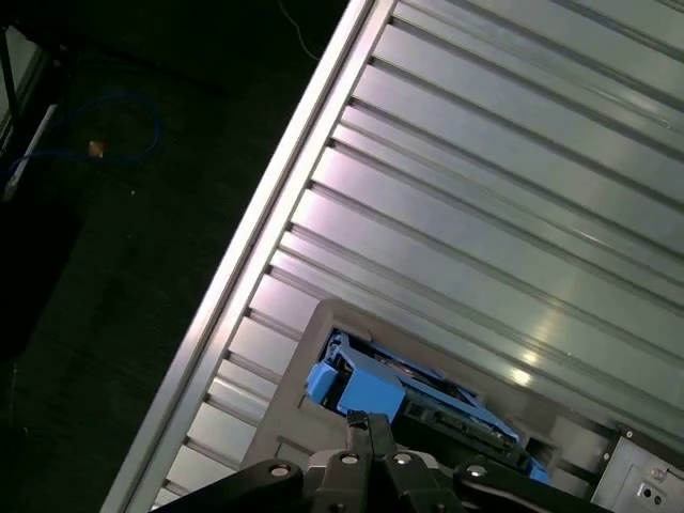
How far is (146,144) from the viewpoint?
1.170 meters

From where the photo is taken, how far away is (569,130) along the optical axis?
358 millimetres

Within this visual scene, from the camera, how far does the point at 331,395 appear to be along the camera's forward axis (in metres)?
0.198

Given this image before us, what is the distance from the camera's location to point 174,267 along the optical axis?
3.790 feet

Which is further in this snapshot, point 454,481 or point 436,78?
point 436,78

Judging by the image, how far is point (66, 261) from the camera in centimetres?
115.7

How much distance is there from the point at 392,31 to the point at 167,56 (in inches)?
41.31

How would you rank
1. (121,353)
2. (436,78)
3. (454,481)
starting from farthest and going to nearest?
(121,353) → (436,78) → (454,481)

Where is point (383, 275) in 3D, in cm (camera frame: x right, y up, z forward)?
(3.4, -1.1, 35.6)

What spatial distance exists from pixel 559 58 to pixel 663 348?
0.262 metres

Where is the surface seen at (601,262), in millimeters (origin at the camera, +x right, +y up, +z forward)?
(219, -1, 355)

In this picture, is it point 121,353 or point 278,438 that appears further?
point 121,353

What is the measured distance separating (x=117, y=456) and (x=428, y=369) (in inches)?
45.32

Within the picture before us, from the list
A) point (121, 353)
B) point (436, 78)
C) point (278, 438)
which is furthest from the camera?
point (121, 353)

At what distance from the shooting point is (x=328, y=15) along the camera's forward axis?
46.42 inches

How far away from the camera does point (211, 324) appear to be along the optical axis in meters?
0.357

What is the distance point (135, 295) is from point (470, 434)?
45.05 inches

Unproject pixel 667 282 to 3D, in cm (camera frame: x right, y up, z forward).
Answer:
(27.6, -1.8, 35.5)

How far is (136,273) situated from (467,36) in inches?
42.04

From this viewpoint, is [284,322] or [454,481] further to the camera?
[284,322]

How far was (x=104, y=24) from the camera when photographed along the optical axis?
117.8 cm

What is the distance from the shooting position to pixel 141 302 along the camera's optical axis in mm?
1153

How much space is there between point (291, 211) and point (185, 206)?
2.959ft
